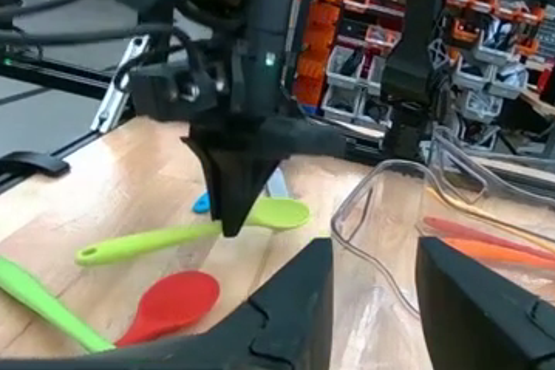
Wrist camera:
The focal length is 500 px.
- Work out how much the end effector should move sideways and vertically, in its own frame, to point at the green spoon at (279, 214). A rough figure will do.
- Left 5 centimetres, down 14 centimetres
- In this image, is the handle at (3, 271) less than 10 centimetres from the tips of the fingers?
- No
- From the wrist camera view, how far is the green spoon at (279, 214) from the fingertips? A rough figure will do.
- 36 centimetres
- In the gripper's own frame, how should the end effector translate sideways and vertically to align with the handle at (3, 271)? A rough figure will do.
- Left 22 centimetres, down 12 centimetres
